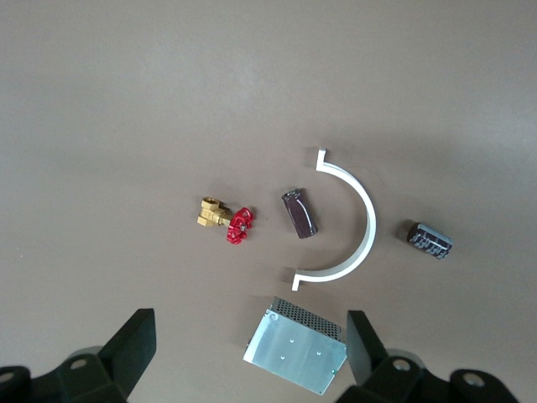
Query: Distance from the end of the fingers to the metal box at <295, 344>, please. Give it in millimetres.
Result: The fingertips are 329 millimetres from the metal box at <295, 344>.
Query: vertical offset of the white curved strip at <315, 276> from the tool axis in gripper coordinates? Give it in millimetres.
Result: For the arm to point straight at the white curved strip at <315, 276>, its up/down shift in the tool frame is 61 millimetres down.
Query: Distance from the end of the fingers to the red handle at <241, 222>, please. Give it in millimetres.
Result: The fingertips are 265 millimetres from the red handle at <241, 222>.
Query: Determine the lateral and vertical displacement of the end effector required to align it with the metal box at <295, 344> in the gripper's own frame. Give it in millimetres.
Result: To center the metal box at <295, 344> on the tool axis, the gripper moves 45 millimetres right and 162 millimetres down.
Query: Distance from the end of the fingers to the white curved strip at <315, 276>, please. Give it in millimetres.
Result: The fingertips are 294 millimetres from the white curved strip at <315, 276>.
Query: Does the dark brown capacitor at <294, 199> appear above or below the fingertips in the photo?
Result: In the photo, the dark brown capacitor at <294, 199> is above the fingertips.
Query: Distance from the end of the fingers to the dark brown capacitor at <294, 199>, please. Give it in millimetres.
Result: The fingertips are 272 millimetres from the dark brown capacitor at <294, 199>.
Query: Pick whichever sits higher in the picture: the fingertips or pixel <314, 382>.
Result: In the picture, the fingertips appear higher than pixel <314, 382>.
